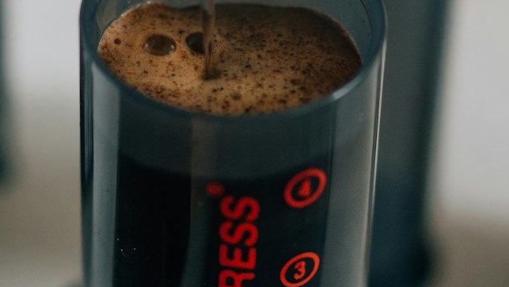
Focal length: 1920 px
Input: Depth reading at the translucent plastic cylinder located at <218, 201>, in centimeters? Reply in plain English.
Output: Measured from the camera, the translucent plastic cylinder located at <218, 201> is 41.8 cm away.
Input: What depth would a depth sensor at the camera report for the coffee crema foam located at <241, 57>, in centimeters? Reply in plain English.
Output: By my estimate, the coffee crema foam located at <241, 57> is 44.4 cm from the camera.
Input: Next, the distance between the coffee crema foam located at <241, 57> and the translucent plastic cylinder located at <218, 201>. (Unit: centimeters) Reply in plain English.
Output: The distance from the coffee crema foam located at <241, 57> to the translucent plastic cylinder located at <218, 201> is 4.3 cm.
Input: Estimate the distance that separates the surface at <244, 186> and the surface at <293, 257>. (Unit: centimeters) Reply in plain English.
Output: The surface at <244, 186> and the surface at <293, 257> sit about 2.4 cm from each other.
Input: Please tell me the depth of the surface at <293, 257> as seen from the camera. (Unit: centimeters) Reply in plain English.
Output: From the lens, the surface at <293, 257> is about 43.0 cm away.
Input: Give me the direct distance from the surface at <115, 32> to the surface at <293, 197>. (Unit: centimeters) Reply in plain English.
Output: The Euclidean distance from the surface at <115, 32> to the surface at <293, 197> measures 5.9 cm.
